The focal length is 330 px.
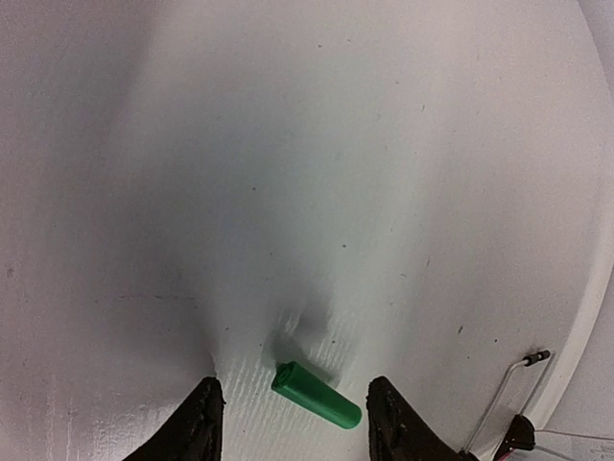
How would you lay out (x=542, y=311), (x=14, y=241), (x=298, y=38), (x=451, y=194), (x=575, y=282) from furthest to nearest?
(x=575, y=282) > (x=542, y=311) > (x=451, y=194) > (x=298, y=38) > (x=14, y=241)

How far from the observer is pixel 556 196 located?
0.210 metres

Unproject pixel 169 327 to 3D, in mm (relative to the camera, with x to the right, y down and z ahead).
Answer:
(-38, 30, 87)

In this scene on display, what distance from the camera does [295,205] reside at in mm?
98

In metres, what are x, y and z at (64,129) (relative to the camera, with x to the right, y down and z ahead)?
(-0.058, -0.024, 0.064)

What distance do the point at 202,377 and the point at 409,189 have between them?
0.099 metres

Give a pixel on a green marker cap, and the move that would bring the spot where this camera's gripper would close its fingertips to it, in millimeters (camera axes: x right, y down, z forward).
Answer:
(316, 395), offset (6, 7, 8)

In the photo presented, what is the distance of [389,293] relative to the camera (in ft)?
0.411

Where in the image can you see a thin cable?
[491,406]

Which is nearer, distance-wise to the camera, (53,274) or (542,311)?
(53,274)

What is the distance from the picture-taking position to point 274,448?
4.56 inches

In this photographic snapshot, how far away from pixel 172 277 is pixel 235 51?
6.5 cm

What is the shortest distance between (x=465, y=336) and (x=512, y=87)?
0.485ft

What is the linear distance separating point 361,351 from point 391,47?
0.119 m

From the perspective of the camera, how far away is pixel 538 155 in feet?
0.582

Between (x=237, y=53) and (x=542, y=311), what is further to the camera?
(x=542, y=311)

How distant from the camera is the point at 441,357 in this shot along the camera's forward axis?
15.9 centimetres

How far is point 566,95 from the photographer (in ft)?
0.655

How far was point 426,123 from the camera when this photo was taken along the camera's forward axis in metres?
0.118
